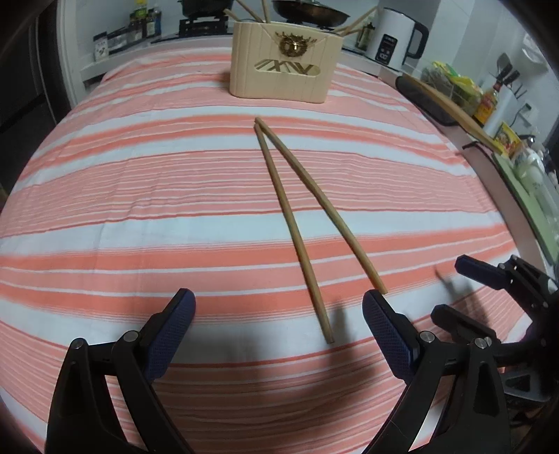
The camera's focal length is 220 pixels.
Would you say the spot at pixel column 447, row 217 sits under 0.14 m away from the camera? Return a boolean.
False

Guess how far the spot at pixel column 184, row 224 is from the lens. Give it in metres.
0.152 m.

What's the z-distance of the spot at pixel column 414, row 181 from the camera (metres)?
0.231 m.

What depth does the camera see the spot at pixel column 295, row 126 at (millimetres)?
246 mm.

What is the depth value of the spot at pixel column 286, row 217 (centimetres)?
16.9 cm.

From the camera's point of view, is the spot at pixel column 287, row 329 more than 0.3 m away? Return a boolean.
False

